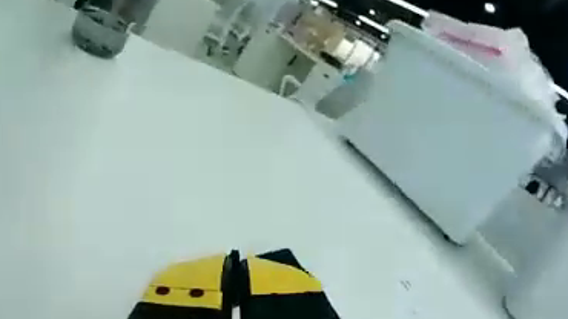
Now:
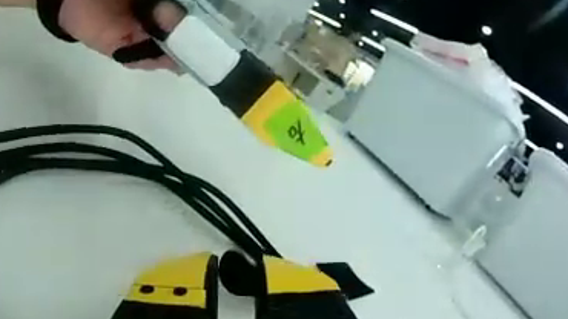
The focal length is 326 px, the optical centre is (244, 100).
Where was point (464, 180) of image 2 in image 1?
[492, 205]
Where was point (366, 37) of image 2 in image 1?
[363, 16]
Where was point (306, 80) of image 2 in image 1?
[301, 63]
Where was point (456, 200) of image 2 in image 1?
[480, 226]
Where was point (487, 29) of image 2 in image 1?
[490, 7]
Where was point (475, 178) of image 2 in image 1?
[505, 201]
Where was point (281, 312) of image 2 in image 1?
on the gripper
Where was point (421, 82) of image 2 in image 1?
[439, 75]
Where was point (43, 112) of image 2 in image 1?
out of view
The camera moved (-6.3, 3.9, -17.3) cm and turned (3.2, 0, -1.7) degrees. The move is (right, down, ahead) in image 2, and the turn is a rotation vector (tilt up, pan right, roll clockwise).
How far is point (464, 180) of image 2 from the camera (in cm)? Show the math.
Same point in image 1: (492, 205)
Lens distortion: too large to triangulate
Depth ≈ 56.1 cm
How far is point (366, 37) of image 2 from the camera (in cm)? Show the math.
Same point in image 1: (363, 16)
Lens distortion: too large to triangulate
Depth ≈ 519.0 cm
